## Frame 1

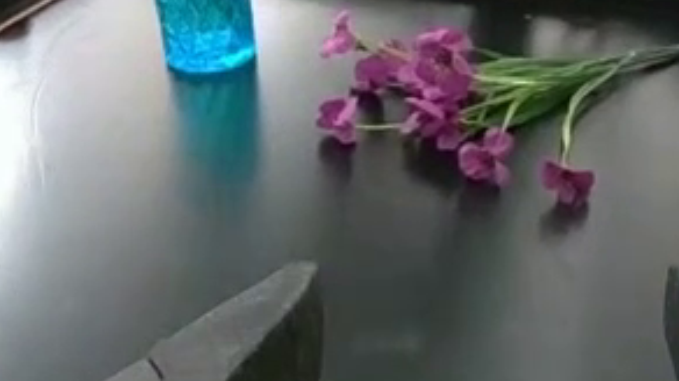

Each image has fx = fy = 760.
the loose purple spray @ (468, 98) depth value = 450 mm
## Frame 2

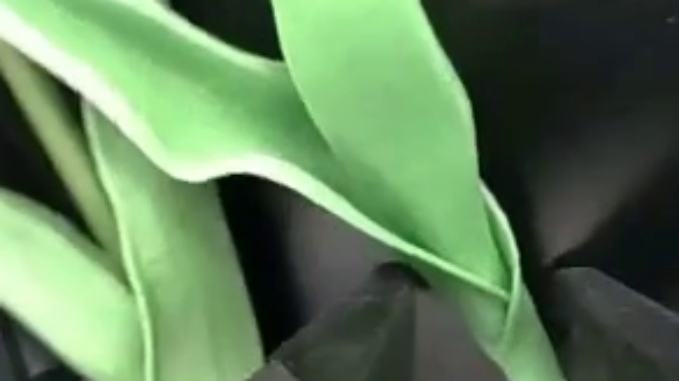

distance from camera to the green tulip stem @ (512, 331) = 103 mm
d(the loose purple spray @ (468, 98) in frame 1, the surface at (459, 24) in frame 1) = 148 mm
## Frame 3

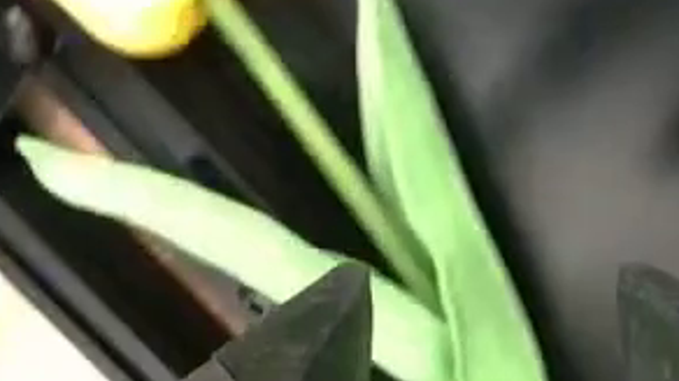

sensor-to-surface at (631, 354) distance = 97 mm
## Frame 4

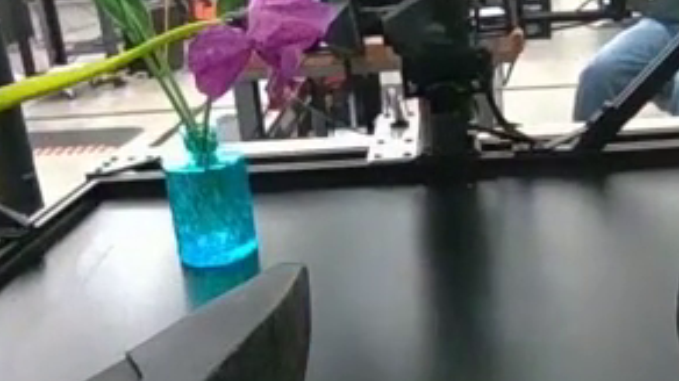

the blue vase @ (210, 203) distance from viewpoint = 604 mm
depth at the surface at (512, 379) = 426 mm
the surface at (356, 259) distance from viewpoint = 608 mm
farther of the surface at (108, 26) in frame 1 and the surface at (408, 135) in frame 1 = The surface at (108, 26) in frame 1
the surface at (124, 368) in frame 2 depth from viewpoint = 119 mm
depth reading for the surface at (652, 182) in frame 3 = 128 mm
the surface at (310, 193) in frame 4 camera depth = 767 mm
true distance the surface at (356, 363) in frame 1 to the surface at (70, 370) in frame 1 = 116 mm
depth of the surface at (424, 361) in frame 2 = 116 mm
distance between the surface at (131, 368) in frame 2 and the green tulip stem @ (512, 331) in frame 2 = 58 mm
